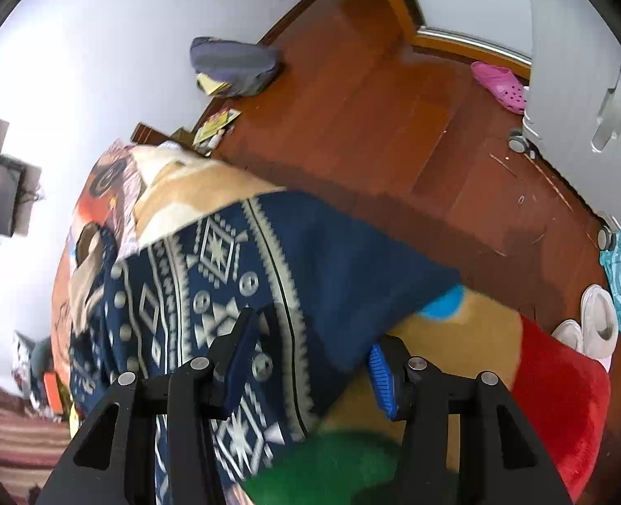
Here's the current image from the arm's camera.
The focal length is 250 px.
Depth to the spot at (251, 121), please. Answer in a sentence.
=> I'd estimate 105.4 cm.
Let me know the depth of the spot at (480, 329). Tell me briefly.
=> Around 11.1 cm.
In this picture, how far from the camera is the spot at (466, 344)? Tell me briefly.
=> Approximately 10.7 cm.
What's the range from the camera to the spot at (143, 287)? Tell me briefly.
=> Roughly 13.2 cm.
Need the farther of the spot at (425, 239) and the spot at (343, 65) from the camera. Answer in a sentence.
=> The spot at (343, 65) lies farther out.
